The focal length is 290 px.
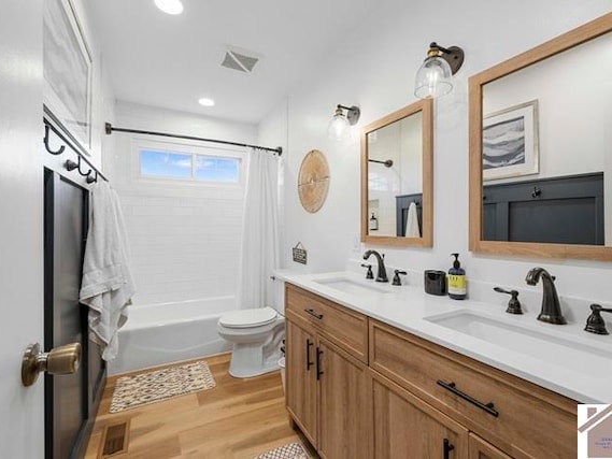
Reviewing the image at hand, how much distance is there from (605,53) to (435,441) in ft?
4.36

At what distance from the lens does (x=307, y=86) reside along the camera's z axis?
2.60 m

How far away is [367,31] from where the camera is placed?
1.90 m

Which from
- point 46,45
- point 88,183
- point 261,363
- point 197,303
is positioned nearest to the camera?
point 46,45

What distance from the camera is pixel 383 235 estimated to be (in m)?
1.78

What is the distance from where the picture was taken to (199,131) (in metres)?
3.50

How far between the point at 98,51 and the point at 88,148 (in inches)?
33.5

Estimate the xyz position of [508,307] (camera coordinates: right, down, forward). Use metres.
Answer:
(0.76, 0.30, 1.11)

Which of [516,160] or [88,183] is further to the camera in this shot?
[88,183]

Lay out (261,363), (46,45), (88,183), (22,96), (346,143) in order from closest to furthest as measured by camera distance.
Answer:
(22,96) → (46,45) → (88,183) → (346,143) → (261,363)

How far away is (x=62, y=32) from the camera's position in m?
1.27

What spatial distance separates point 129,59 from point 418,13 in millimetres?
2167

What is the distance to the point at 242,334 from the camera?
2357 millimetres

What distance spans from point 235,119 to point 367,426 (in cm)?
348

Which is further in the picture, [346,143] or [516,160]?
[346,143]

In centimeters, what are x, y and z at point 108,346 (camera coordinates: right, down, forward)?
(-117, 69, 172)

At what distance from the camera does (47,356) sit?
545 millimetres

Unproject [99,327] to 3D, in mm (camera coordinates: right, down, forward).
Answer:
(-1159, 549, 1630)

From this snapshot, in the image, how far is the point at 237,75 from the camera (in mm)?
2593

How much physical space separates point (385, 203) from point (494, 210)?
0.63 metres

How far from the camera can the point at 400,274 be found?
1.65 meters

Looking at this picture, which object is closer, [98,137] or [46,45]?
[46,45]

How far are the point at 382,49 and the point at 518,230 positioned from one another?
4.32 ft
